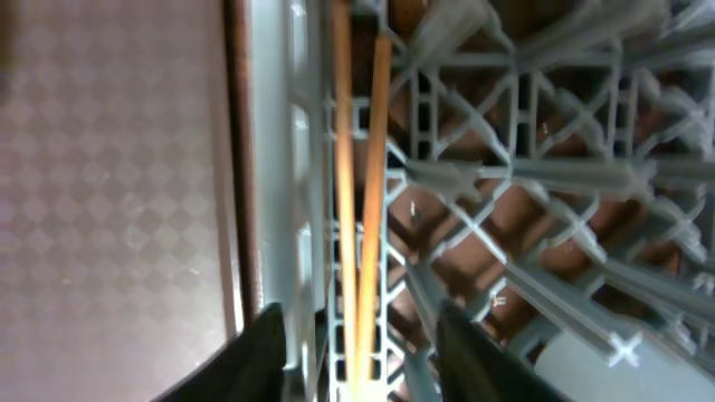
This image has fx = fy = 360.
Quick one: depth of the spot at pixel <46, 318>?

The depth of the spot at pixel <46, 318> is 205mm.

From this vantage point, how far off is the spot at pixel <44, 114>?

The spot at pixel <44, 114> is at a depth of 191mm.

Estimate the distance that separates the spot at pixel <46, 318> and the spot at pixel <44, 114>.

The estimated distance from the spot at pixel <44, 114> to the spot at pixel <46, 318> is 115mm.

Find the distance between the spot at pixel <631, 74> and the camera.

The spot at pixel <631, 74> is at a depth of 177mm.

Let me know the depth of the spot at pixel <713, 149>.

Judging by eye, the spot at pixel <713, 149> is 182mm from the camera.

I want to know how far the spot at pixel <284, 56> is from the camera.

In camera coordinates, the spot at pixel <284, 56> has a depth of 95mm.

